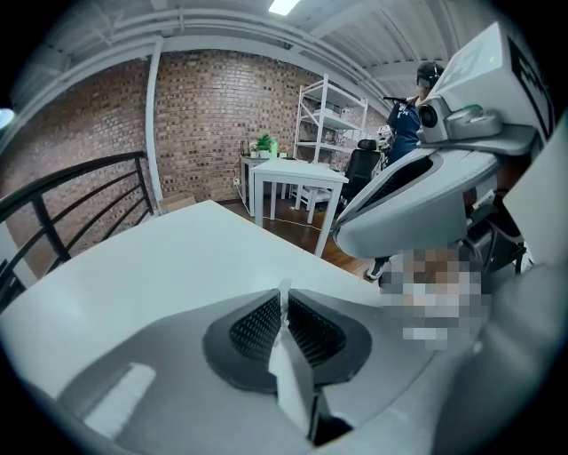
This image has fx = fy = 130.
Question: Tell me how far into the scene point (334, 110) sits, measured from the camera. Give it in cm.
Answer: Around 142.8 cm

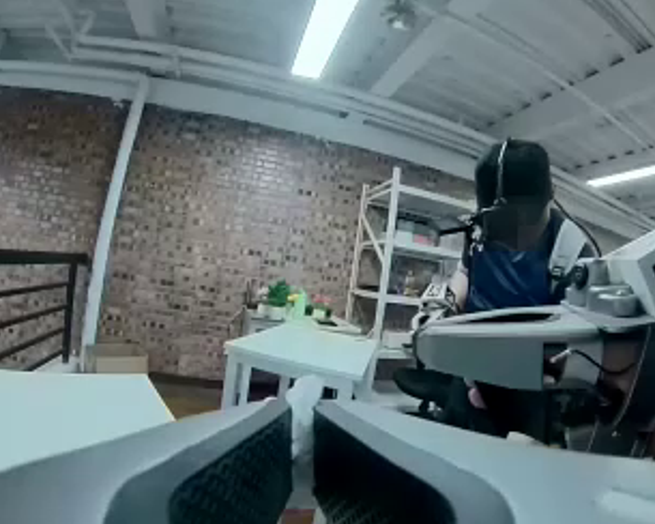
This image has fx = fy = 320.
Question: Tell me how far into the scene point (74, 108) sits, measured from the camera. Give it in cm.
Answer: Around 210.5 cm

